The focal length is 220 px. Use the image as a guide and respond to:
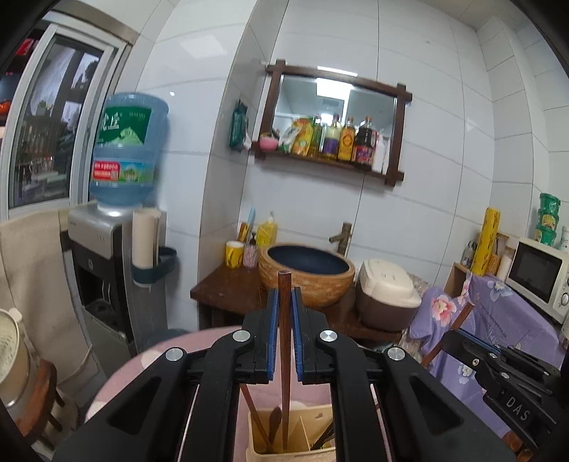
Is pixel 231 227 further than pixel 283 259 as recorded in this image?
Yes

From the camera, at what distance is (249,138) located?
0.80 m

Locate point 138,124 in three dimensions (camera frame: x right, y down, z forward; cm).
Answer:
(-45.1, -34.9, 49.0)

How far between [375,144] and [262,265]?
0.72 m

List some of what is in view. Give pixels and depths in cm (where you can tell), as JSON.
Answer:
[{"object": "brown wooden chopstick", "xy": [284, 355]}, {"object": "wooden spoon", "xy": [274, 423], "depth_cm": 20.0}, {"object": "cream utensil holder", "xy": [259, 442]}, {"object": "water dispenser", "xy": [117, 248]}]

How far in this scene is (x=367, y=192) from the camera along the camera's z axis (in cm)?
100.7

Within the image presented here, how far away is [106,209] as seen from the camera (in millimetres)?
540

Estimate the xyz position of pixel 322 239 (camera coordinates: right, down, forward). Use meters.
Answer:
(0.186, 0.005, 1.088)

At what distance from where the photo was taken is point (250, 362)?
2.69 inches

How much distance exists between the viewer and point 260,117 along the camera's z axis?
3.229 ft

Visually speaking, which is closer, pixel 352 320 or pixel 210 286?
pixel 352 320

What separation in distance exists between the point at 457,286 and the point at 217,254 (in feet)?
4.31

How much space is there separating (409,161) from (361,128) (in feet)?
1.05

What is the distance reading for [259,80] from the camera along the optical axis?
0.88 metres

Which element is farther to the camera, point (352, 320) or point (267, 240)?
point (267, 240)

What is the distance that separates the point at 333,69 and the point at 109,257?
1.29 metres

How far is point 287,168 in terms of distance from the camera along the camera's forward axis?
1037 mm

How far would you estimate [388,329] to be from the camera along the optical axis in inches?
25.34
